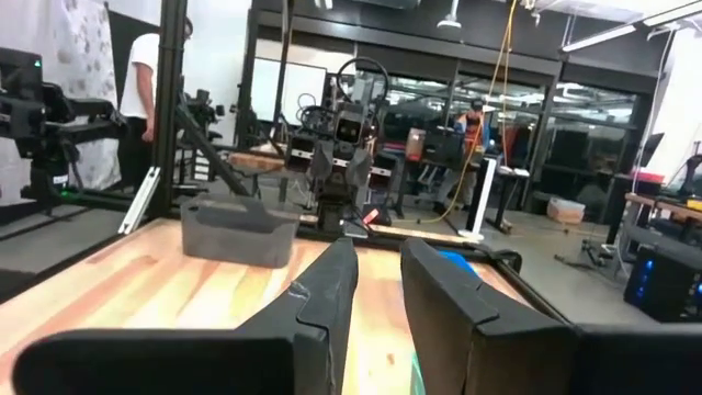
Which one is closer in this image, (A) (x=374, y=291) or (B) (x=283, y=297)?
(B) (x=283, y=297)

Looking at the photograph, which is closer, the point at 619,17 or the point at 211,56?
the point at 211,56

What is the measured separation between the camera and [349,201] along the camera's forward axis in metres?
0.758

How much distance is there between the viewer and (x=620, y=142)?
409.2 centimetres

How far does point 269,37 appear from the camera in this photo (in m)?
2.881

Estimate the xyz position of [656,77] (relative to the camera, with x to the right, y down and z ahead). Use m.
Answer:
(3.454, -1.324, 3.969)

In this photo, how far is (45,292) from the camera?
1.407 ft

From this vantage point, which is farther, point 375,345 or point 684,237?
point 684,237

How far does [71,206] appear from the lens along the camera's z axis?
29.75 inches

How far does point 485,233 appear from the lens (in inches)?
165.98

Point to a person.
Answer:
[144, 88]

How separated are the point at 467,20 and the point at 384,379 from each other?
4.068 metres

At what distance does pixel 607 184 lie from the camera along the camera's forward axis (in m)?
4.350

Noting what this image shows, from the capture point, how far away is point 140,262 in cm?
54.4

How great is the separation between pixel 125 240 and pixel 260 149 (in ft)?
4.776

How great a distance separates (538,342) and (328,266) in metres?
0.048

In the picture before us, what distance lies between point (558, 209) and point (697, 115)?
163.8 cm

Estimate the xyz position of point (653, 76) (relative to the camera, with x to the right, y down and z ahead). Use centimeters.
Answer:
(342.2, -133.8, 397.5)
